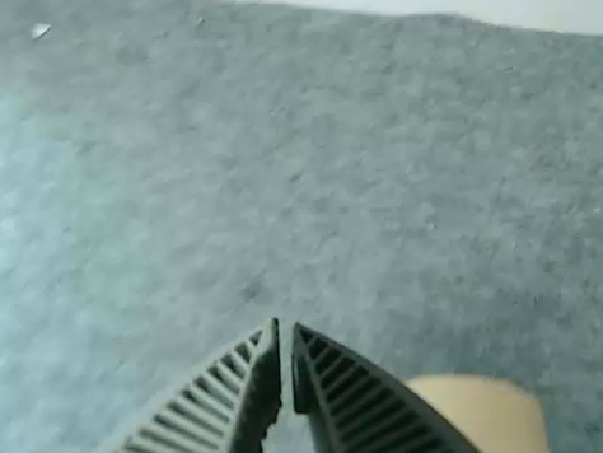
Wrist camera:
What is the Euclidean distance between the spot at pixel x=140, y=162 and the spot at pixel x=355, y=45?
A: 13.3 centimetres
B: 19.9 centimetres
A: 13.3 centimetres
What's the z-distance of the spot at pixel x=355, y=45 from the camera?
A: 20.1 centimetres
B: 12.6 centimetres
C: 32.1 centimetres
C: 32.1 centimetres
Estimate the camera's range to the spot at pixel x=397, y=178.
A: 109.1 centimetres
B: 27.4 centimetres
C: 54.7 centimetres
B: 27.4 centimetres
